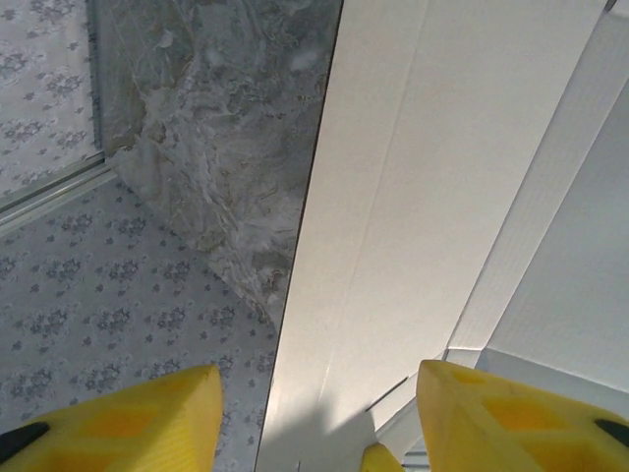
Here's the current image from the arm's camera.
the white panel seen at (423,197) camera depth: 14.2 centimeters.
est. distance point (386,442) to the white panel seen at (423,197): 15.4 centimeters.
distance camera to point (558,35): 15.2 centimeters.
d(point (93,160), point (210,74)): 41.1 centimeters.
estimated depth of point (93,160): 68.5 centimeters.
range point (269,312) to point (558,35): 54.9 centimeters.
